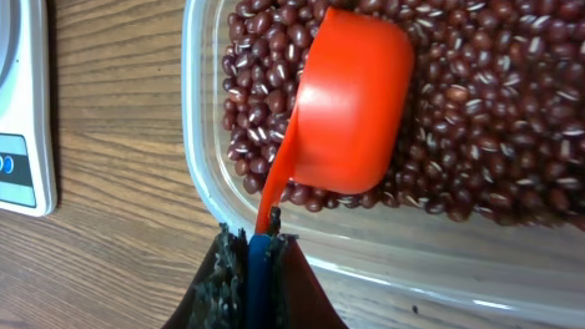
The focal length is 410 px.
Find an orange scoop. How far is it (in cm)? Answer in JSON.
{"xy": [336, 151], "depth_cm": 12.1}
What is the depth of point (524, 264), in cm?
16.1
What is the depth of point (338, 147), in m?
0.120
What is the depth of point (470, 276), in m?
0.171
